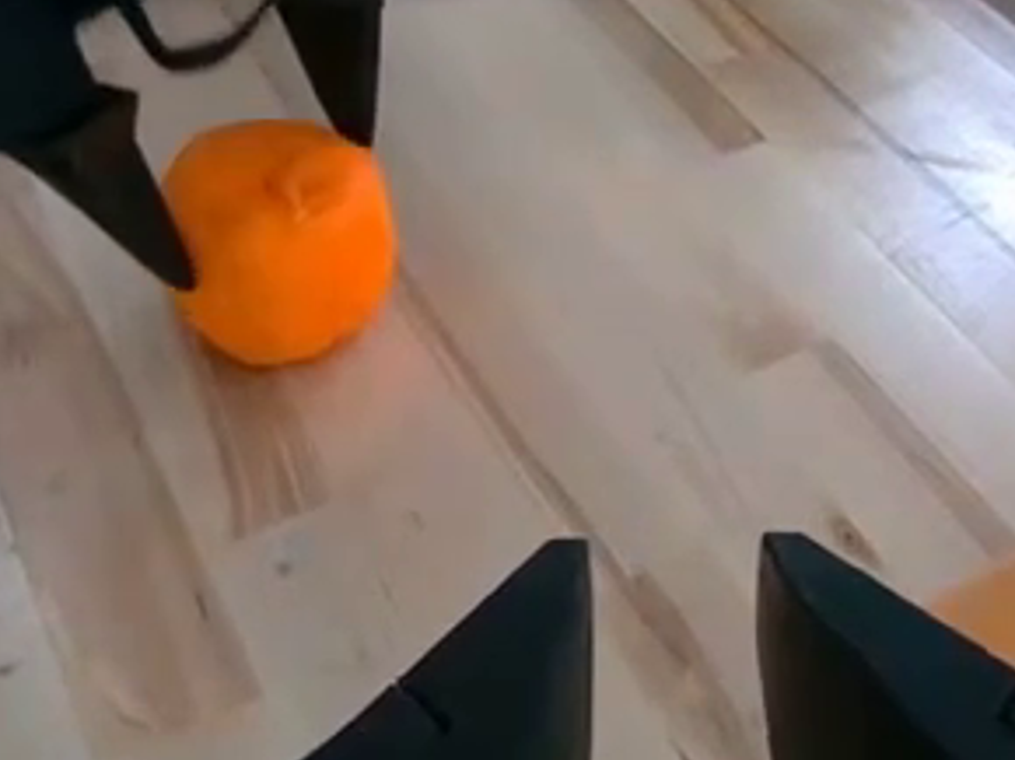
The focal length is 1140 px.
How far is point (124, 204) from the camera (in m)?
0.29
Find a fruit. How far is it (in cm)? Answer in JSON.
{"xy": [281, 208], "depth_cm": 33.2}
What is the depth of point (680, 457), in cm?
35.8
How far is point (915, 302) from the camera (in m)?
0.41
